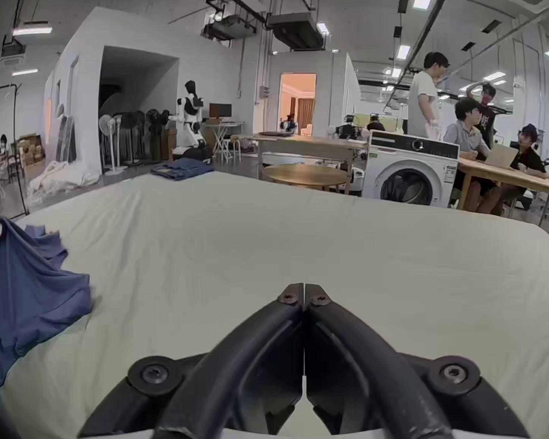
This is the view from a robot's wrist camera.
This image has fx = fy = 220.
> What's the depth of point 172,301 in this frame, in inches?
12.4 inches
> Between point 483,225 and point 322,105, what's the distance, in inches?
232.5 inches
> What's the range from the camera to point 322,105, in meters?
5.445 meters
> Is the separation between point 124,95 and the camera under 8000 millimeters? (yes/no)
Yes
